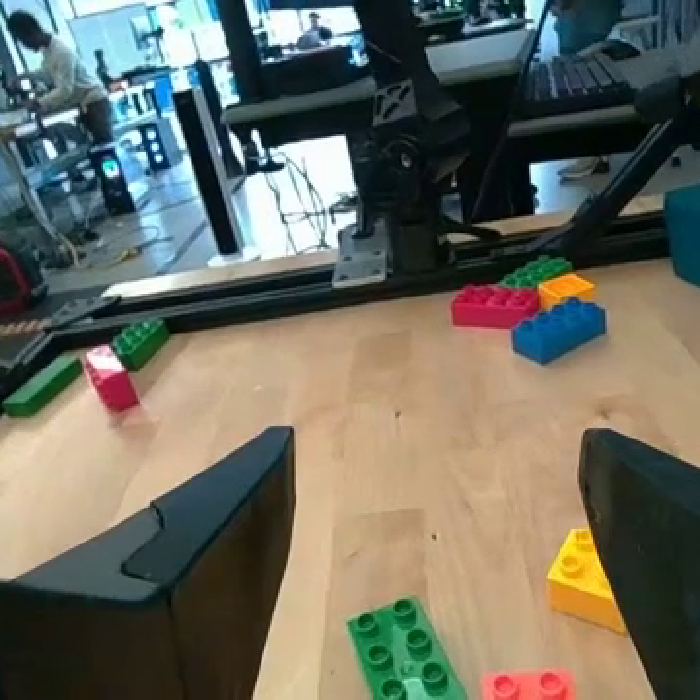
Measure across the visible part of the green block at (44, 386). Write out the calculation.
Physical size ~ 7.8 cm
Endpoints: (10, 415), (79, 358)
Size in the image = sqrt((79 - 10)**2 + (415 - 358)**2) = 89 px
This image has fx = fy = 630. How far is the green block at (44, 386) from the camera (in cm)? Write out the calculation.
Distance from the camera = focal length * physical size / size in the image = 630 * 7.8 / 89 = 55.2 cm
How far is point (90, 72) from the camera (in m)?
4.052
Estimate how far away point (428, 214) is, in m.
0.560
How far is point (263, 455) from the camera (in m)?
0.092
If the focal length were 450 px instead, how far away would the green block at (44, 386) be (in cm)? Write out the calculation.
Distance from the camera = focal length * physical size / size in the image = 450 * 7.8 / 89 = 39.4 cm
